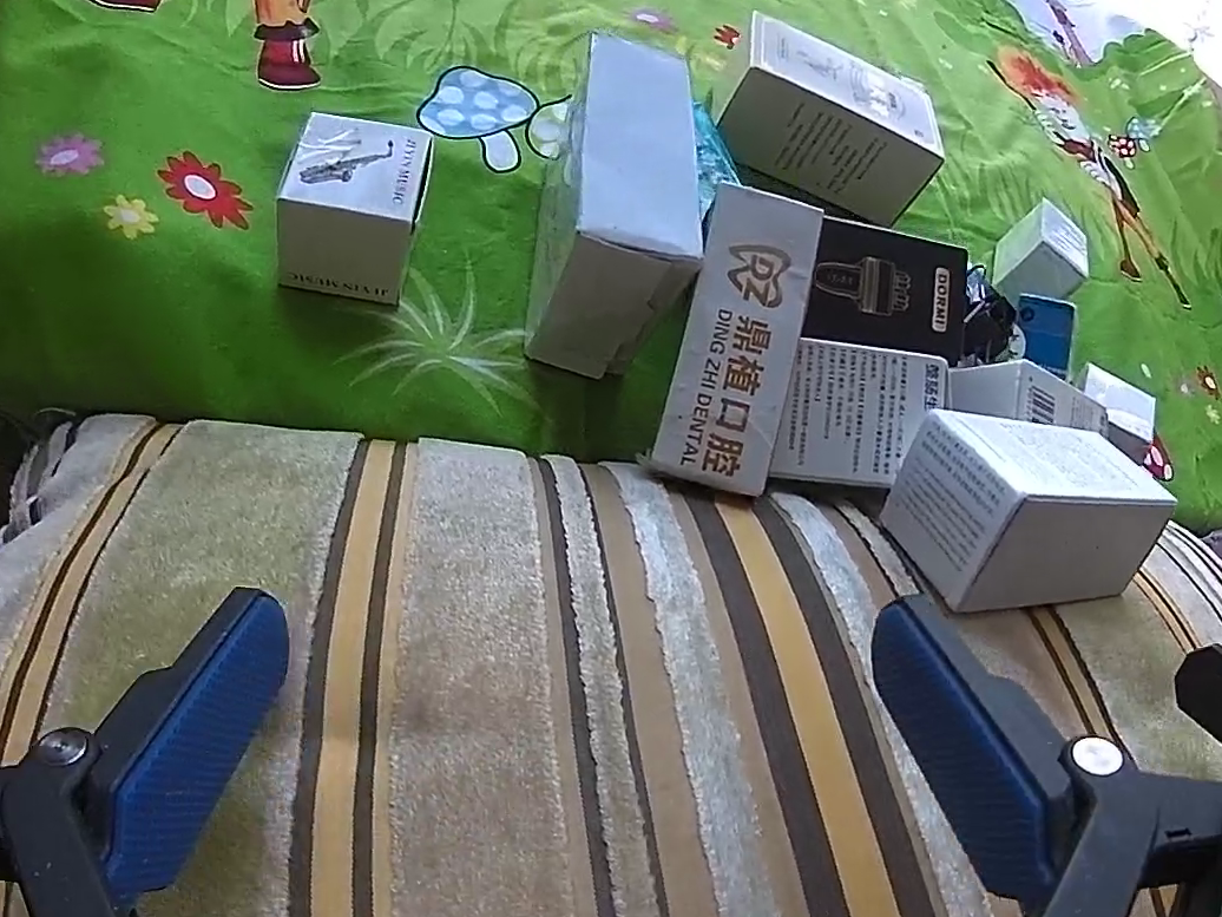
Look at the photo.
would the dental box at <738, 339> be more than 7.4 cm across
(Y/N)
N
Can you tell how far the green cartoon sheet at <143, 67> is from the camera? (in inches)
Depth: 8.4 in.
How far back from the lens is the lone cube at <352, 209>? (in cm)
Around 19.0 cm.
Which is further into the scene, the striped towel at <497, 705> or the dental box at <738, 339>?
The dental box is the more distant one.
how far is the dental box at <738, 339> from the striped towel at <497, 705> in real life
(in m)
About 0.109 m.
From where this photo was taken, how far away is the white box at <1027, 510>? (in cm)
14.2 cm from the camera.
